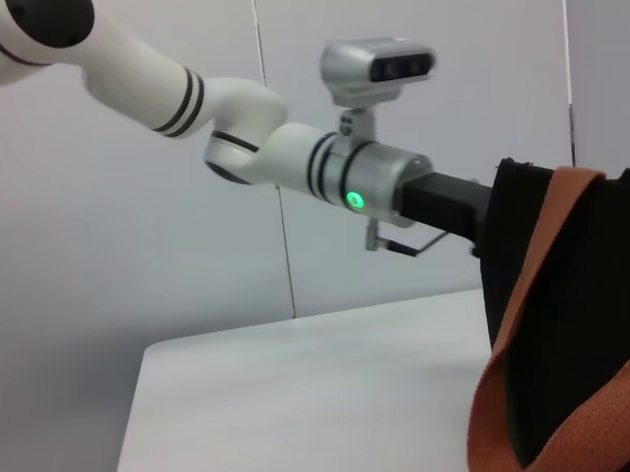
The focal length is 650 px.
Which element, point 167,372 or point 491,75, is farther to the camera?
point 491,75

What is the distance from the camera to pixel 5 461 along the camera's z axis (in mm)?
850

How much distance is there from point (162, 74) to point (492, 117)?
0.539m

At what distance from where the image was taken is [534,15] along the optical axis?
92.2 cm

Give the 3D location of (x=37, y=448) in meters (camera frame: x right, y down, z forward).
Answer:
(-0.358, 0.275, 0.856)

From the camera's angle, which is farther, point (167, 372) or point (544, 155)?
point (544, 155)

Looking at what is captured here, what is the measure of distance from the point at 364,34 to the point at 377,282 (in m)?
0.338

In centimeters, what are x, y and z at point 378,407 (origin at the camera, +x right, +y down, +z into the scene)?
(6.2, 16.5, 63.3)

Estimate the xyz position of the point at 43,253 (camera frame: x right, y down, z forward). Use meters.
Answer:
(-0.338, 0.022, 0.826)

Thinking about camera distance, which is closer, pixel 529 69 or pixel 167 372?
pixel 167 372

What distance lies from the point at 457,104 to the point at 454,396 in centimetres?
44.3

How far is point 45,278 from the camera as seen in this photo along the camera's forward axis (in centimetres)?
83.0

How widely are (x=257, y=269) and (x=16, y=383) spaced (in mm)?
335

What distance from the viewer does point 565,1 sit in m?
0.932

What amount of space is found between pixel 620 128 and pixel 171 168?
2.006ft

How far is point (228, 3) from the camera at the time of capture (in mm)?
836

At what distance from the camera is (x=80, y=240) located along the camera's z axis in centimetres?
83.3

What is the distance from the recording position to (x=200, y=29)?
2.734 feet

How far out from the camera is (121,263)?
2.779 feet

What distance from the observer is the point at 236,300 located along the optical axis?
88.6 cm

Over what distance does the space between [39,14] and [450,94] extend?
0.590 meters
